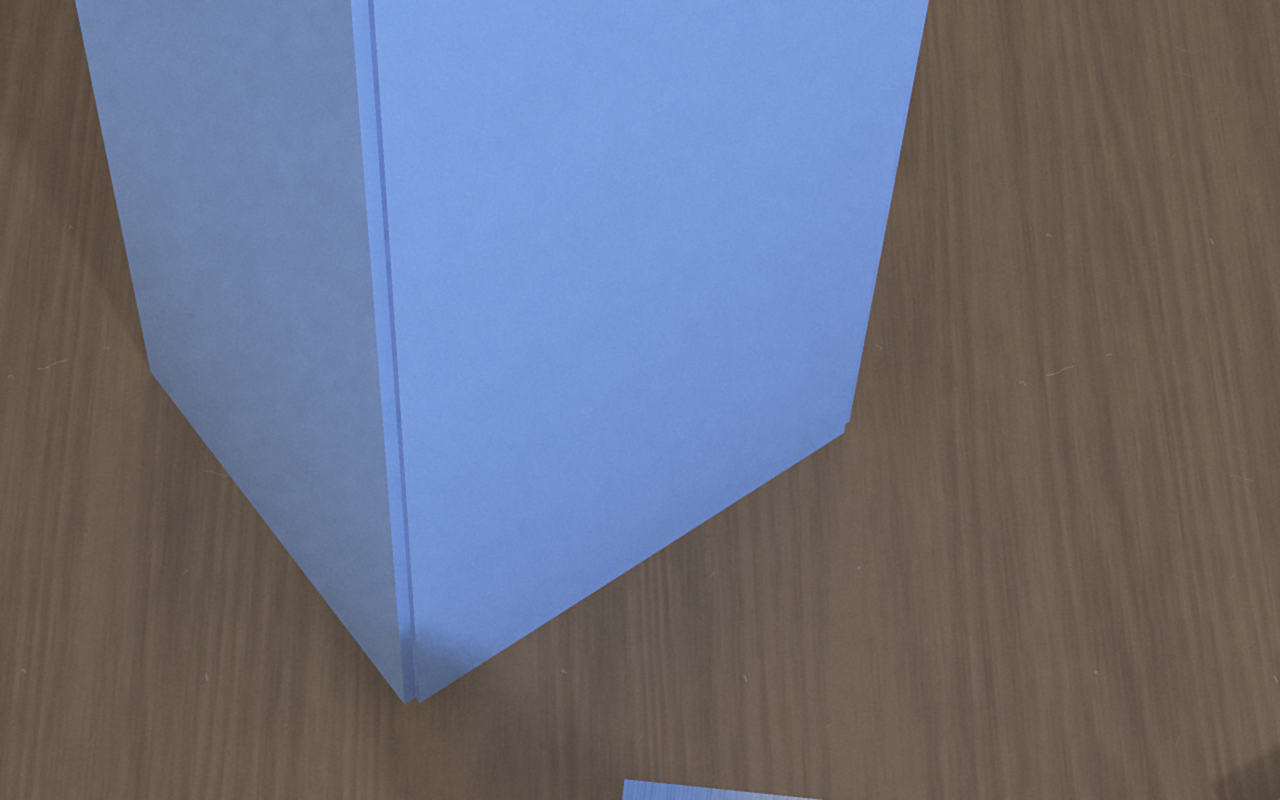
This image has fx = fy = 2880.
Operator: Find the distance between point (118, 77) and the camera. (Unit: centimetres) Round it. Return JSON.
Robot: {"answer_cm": 119}
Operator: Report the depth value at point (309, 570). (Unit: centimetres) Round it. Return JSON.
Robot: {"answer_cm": 136}
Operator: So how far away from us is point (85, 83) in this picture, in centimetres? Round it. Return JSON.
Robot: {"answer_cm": 151}
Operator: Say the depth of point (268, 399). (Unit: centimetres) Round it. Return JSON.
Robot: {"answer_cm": 125}
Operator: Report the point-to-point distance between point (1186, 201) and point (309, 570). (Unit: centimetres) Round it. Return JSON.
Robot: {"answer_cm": 50}
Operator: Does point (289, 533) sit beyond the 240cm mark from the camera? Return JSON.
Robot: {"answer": false}
